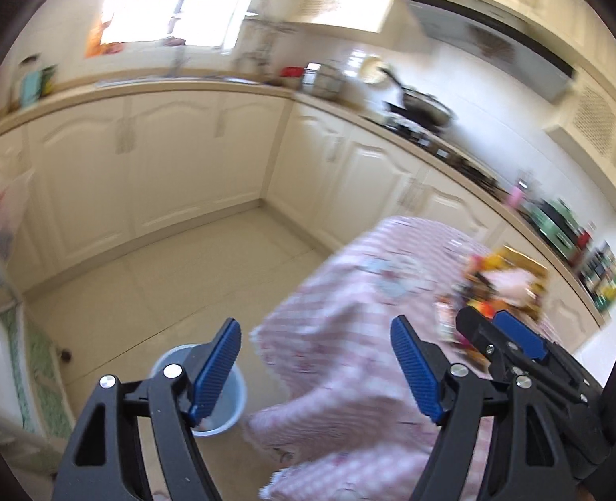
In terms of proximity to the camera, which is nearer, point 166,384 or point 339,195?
point 166,384

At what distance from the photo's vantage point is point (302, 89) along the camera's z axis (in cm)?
142.8

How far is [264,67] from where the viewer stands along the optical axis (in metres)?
1.434

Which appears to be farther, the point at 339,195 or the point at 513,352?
the point at 339,195

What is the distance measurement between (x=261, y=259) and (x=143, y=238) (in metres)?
0.635

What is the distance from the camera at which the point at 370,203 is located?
113.3cm

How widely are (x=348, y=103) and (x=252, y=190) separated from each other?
36.29 inches

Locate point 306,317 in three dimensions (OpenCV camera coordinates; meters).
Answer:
(-0.002, 0.104, 0.377)

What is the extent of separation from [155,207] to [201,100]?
52.4cm

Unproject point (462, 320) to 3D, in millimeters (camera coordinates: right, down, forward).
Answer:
(103, 46, 138)

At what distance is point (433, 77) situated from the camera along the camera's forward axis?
3.659 feet

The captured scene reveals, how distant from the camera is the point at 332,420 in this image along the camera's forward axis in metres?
0.248

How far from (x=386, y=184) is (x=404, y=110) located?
1.382 feet

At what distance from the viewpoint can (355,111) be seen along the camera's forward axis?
135.1 cm

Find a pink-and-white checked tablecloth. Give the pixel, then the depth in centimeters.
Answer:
(353, 349), 26.2 centimeters

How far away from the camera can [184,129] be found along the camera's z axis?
0.853 meters

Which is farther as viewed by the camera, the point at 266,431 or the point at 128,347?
the point at 128,347

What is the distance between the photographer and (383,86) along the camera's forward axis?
132.8 cm
